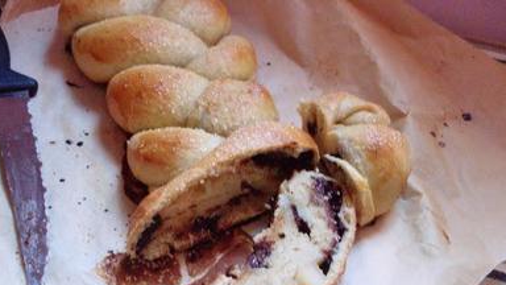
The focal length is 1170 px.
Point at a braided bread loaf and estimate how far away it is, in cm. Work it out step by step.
Pixel: (157, 48)
Edge pixels: (71, 42), (256, 58)
Span in the image = √((256 − 71)² + (58 − 42)²) = 186 px
Physical span ≈ 10.8 cm
Distance = focal length × physical span / span in the image = 1170 × 10.8 / 186 = 67.9 cm
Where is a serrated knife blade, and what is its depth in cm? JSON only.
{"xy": [21, 184], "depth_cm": 63.5}
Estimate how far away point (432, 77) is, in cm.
71.3
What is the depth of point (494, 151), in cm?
67.5
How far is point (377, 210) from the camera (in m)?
0.628
